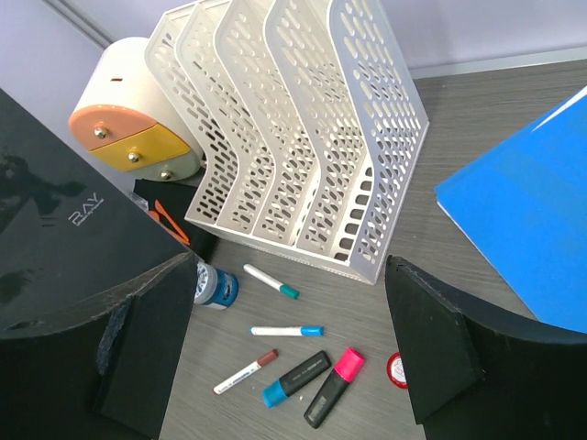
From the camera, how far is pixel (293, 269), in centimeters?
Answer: 55.7cm
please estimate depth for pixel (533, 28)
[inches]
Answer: 18.7in
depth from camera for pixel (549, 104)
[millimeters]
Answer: 449mm
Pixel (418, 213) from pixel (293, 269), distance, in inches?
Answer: 8.0in
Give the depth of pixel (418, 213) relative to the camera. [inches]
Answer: 19.1in
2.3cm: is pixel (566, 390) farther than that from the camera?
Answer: yes
